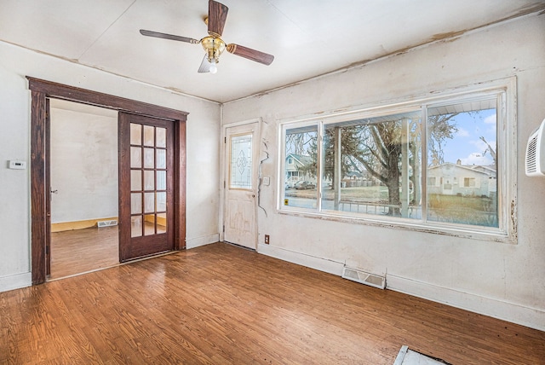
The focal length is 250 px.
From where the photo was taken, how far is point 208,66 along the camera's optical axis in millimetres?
2547

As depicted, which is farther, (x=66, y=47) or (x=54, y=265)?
(x=54, y=265)

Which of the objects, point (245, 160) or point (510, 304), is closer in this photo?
point (510, 304)

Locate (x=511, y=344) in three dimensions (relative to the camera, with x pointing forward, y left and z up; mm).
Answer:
(1941, -1842, -1251)

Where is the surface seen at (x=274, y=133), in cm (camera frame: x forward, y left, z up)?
(411, -3, 80)

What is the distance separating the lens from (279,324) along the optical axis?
2.21m

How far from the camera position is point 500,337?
6.66 ft

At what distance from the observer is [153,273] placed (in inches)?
130

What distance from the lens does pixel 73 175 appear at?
19.1 ft

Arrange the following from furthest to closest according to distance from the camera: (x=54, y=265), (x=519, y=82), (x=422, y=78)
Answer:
(x=54, y=265), (x=422, y=78), (x=519, y=82)

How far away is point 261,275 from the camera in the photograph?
3.32m

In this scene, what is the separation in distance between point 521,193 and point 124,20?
3.89m

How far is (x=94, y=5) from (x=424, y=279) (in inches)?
159

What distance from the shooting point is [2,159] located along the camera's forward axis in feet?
9.02

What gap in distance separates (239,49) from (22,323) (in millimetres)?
3032

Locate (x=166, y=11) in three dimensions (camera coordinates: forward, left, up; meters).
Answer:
(2.18, 0.92, 1.48)

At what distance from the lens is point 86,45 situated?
2756mm

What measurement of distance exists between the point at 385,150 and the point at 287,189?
159 cm

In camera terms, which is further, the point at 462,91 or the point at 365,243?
the point at 365,243

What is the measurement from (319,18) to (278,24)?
1.25 ft

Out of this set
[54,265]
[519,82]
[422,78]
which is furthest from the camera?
[54,265]

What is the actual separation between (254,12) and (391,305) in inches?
120

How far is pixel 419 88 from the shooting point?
109 inches
